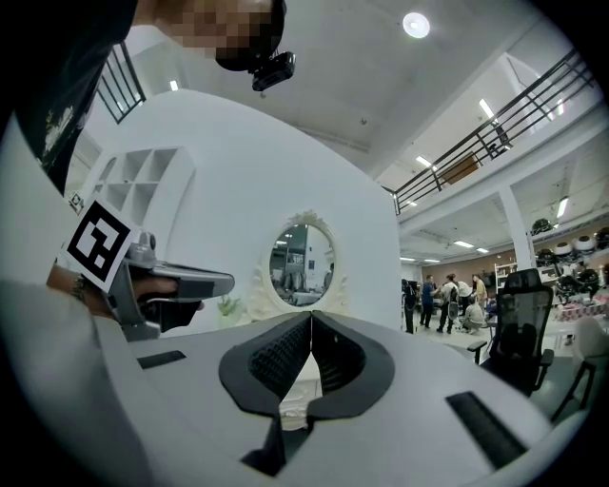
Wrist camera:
**What depth does the camera see point [355, 264] at, in inches?**
Approximately 40.1 in.

**Roughly how much farther back than point [284, 290] is point [233, 151], in inches?**
Approximately 5.3 in.

**Depth check: which is nearer the camera, point [382, 195] or point [245, 153]?**
Point [245, 153].

**I'd like the distance from the camera to point [325, 180]. Answer in inches.**
Approximately 45.2 in.

**Distance of point [251, 140] from the lens, in inches?**
Approximately 42.7 in.

